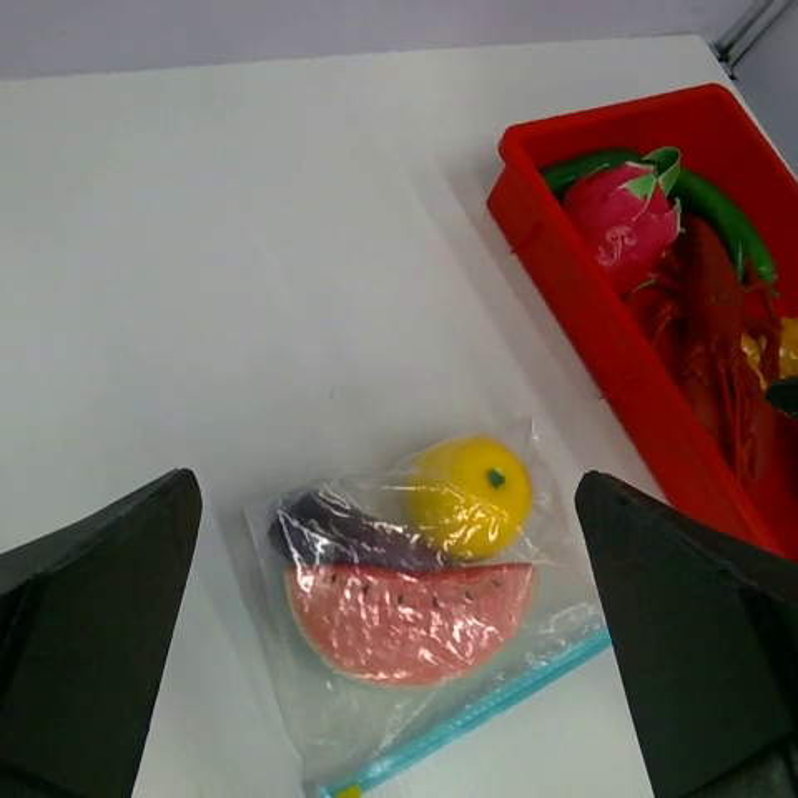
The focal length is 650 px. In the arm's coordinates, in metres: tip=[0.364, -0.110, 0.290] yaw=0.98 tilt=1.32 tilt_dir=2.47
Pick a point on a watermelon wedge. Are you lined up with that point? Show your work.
Watermelon wedge: pixel (386, 627)
Spot straight below the gripper: (260, 622)
Error right in the picture ≈ 0.065 m
Error up in the picture ≈ -0.006 m
Picture right, in the arm's axes = (cos(yaw), sin(yaw)) = (cos(0.98), sin(0.98)) = (0.557, 0.830)
Picture up, in the arm's axes = (-sin(yaw), cos(yaw)) = (-0.830, 0.557)
Move = error right · picture right + error up · picture up = 0.065 · (0.557, 0.830) + (-0.006) · (-0.830, 0.557) = (0.041, 0.051) m
Goal = tip + move = (0.364, -0.110) + (0.041, 0.051) = (0.405, -0.059) m
Distance to move = √(0.041² + 0.051²) = 0.065 m
Lined up (within 0.02 m)? 0.065 ≥ 0.02, so no
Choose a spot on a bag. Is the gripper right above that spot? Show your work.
Bag: pixel (429, 597)
Spot straight below the gripper: (260, 622)
Error right in the picture ≈ 0.090 m
Error up in the picture ≈ 0.012 m
Picture right, in the arm's axes = (cos(yaw), sin(yaw)) = (cos(0.98), sin(0.98)) = (0.557, 0.830)
Picture up, in the arm's axes = (-sin(yaw), cos(yaw)) = (-0.830, 0.557)
Move = error right · picture right + error up · picture up = 0.090 · (0.557, 0.830) + 0.012 · (-0.830, 0.557) = (0.040, 0.081) m
Goal = tip + move = (0.364, -0.110) + (0.040, 0.081) = (0.404, -0.029) m
Distance to move = √(0.040² + 0.081²) = 0.090 m
Lined up (within 0.02 m)? 0.090 ≥ 0.02, so no
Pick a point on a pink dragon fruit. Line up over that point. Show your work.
Pink dragon fruit: pixel (619, 206)
Spot straight below the gripper: (260, 622)
Error right in the picture ≈ 0.230 m
Error up in the picture ≈ 0.300 m
Picture right, in the arm's axes = (cos(yaw), sin(yaw)) = (cos(0.98), sin(0.98)) = (0.557, 0.830)
Picture up, in the arm's axes = (-sin(yaw), cos(yaw)) = (-0.830, 0.557)
Move = error right · picture right + error up · picture up = 0.230 · (0.557, 0.830) + 0.300 · (-0.830, 0.557) = (-0.121, 0.358) m
Goal = tip + move = (0.364, -0.110) + (-0.121, 0.358) = (0.243, 0.248) m
Distance to move = √((-0.121)² + 0.358²) = 0.378 m
Lined up before moving (within 0.02 m)? 0.378 ≥ 0.02, so no
